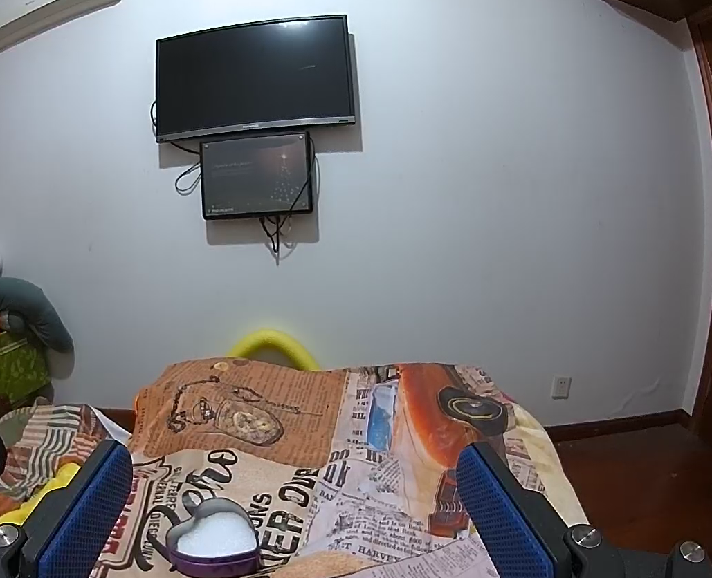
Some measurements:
Query: the depth at the point at (443, 462)?
Result: 0.69 meters
Query: Report the depth value at the point at (618, 256).
Result: 1.59 meters
Query: Now find how far the point at (46, 84) is from the point at (7, 200).
Result: 0.57 meters
Query: What's the depth to the point at (593, 329)?
Result: 1.63 meters
Query: Range to the point at (50, 111)?
Result: 1.42 meters
Query: How far is the point at (607, 388) from where the picture was taken?
Result: 1.68 meters
Query: Estimate the camera's range to the point at (46, 84).
Result: 1.39 meters
